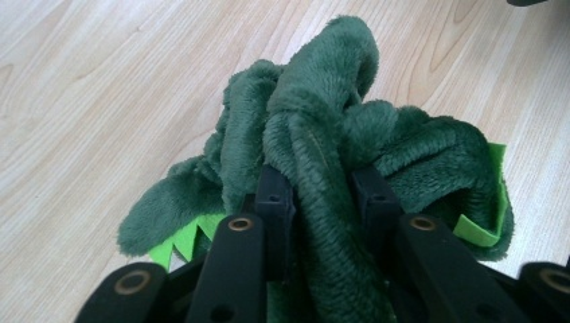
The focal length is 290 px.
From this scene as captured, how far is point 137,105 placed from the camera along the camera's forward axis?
0.21 meters

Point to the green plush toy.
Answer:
[323,147]

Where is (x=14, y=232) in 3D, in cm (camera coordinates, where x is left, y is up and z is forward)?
(17.8, -4.6, 19.0)

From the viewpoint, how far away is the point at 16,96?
0.21m

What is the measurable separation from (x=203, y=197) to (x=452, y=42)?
222mm

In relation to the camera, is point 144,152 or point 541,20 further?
point 541,20

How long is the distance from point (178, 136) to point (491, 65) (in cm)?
24.1

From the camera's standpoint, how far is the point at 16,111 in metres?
0.21

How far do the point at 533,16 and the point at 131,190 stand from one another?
333 mm

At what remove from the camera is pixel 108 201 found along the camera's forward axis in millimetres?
195

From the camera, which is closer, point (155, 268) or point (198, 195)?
point (155, 268)

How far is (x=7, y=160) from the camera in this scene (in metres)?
0.20

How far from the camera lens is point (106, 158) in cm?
20.2

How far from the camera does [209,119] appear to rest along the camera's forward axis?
0.684 ft

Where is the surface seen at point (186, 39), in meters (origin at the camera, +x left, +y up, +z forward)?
(0.076, 0.093, 0.222)

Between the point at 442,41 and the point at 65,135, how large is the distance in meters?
0.29

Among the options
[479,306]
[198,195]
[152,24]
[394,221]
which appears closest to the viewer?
[479,306]

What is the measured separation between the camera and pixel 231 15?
227 mm
